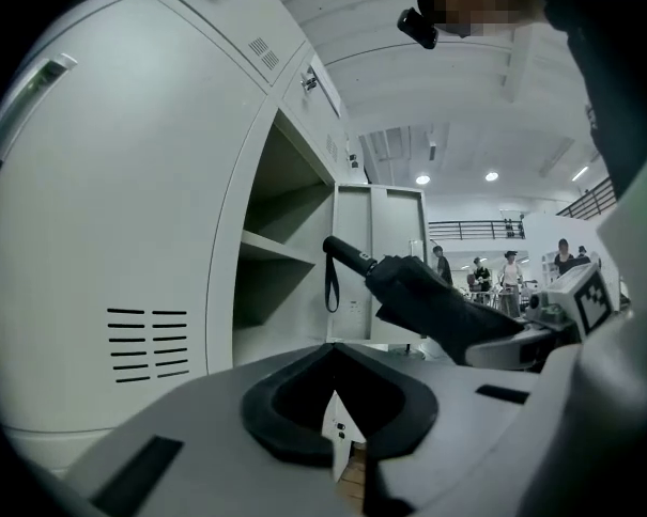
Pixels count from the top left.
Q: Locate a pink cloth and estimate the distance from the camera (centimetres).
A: Not found.
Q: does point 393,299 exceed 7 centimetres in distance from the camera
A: Yes.
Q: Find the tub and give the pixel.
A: Not found.
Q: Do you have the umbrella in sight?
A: Yes.
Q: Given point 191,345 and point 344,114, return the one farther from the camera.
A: point 344,114
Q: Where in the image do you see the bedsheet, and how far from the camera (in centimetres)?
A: Can't see any bedsheet.
